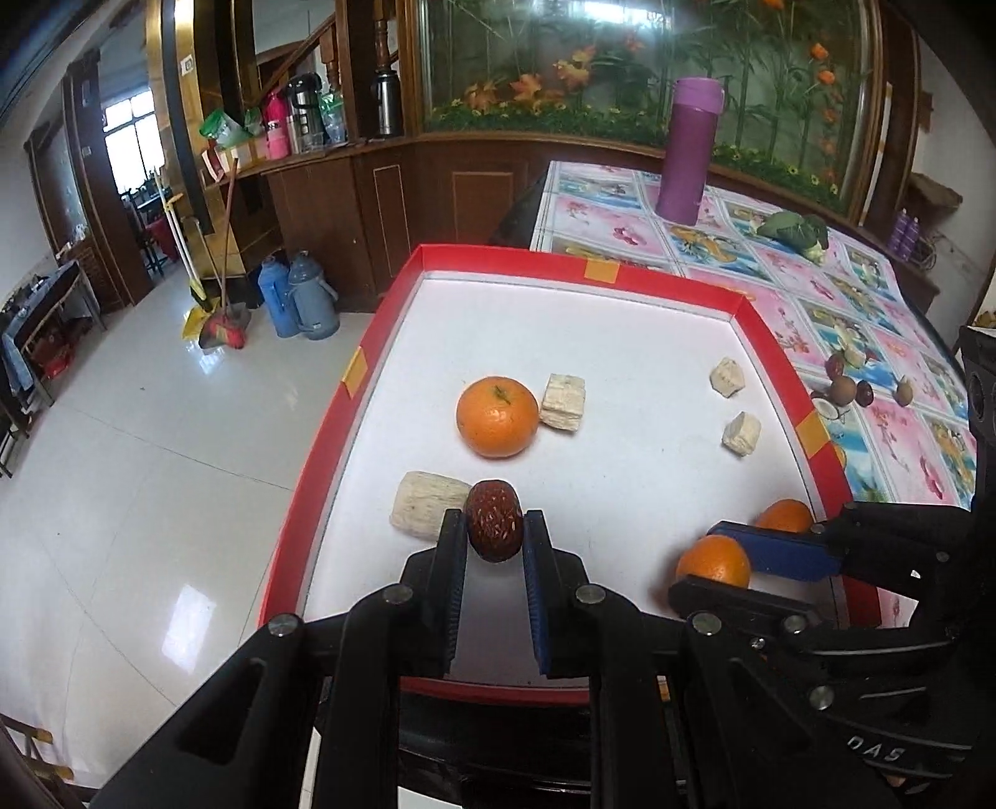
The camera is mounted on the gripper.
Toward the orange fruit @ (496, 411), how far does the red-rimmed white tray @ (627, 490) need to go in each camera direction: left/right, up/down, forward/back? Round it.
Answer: left by 6 cm, up by 3 cm and back by 1 cm
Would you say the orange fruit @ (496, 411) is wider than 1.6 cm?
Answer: yes
